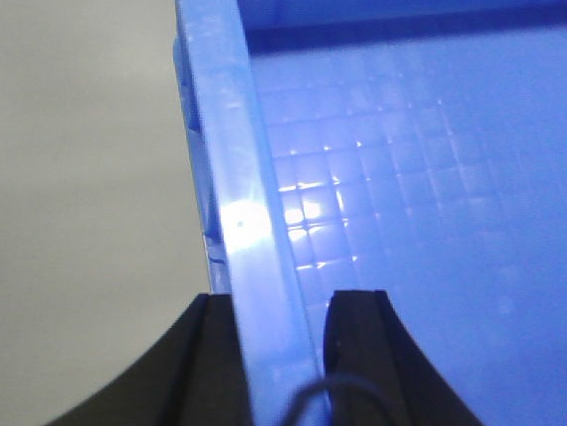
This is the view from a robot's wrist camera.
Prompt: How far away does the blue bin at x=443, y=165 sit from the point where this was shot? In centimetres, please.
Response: Roughly 29.2 cm from the viewpoint.

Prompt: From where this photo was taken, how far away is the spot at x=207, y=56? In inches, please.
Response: Depth: 4.7 in.

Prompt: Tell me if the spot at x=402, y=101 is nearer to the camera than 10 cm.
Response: no

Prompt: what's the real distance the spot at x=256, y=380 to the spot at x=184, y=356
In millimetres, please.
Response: Around 25 mm, point to point.

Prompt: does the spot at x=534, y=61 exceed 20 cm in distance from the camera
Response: yes

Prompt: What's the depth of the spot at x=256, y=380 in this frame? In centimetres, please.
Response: 10.6 cm from the camera.

